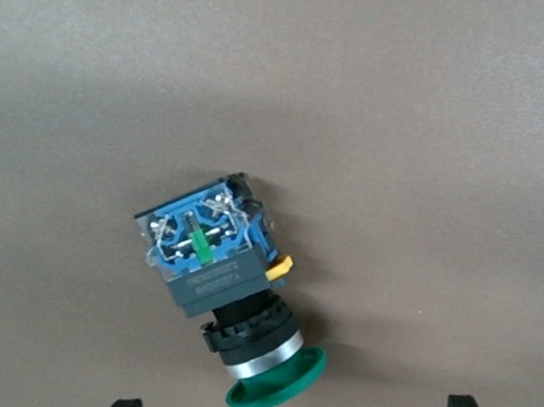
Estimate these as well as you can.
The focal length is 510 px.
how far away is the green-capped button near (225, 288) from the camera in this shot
Roughly 172 mm.
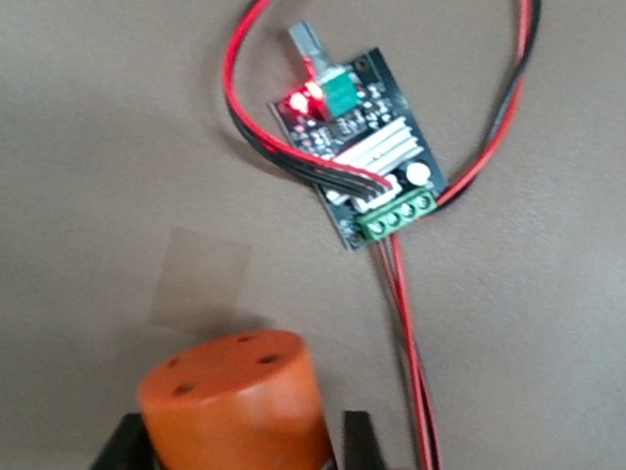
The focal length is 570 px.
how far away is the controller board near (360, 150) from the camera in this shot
Roughly 163 mm.
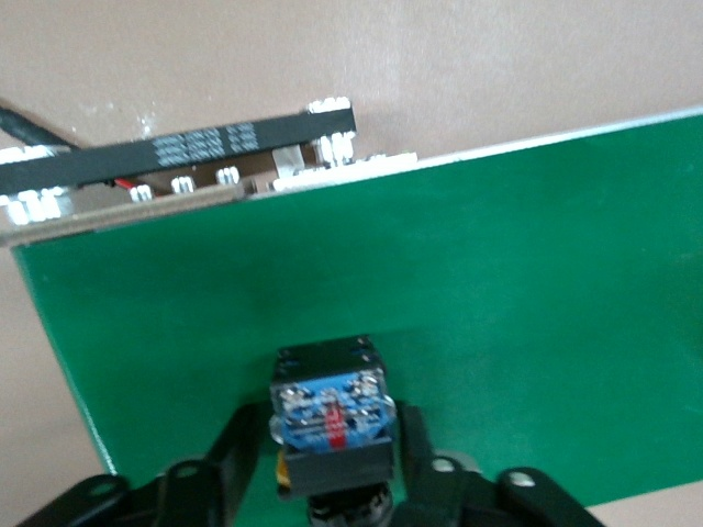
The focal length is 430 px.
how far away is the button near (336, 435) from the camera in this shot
Roughly 124 mm.
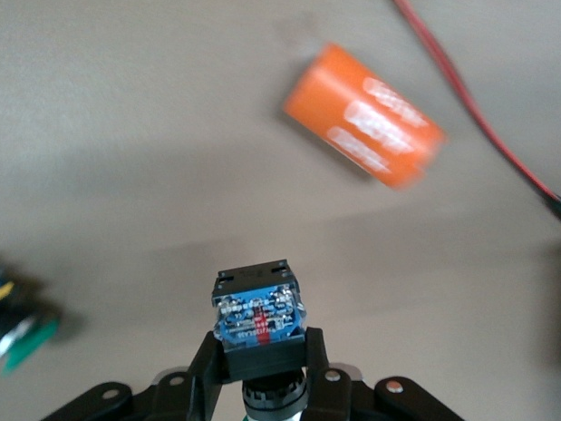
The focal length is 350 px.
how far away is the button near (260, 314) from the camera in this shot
Roughly 138 mm.
